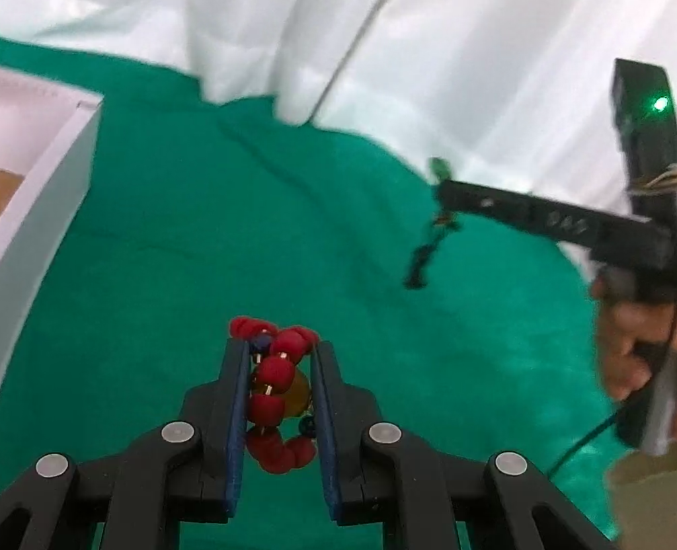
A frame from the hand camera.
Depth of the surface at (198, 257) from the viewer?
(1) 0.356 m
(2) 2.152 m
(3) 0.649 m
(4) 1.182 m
(1)
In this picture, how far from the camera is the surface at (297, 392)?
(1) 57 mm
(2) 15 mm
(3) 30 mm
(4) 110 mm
(4)
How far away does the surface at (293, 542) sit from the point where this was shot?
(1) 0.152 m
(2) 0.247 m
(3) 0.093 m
(2)
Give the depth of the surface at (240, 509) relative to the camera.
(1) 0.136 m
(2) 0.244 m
(2)
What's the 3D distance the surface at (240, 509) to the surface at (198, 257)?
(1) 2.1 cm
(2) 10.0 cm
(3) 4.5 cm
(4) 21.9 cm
(4)
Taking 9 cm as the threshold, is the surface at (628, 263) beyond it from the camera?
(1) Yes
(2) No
(1)
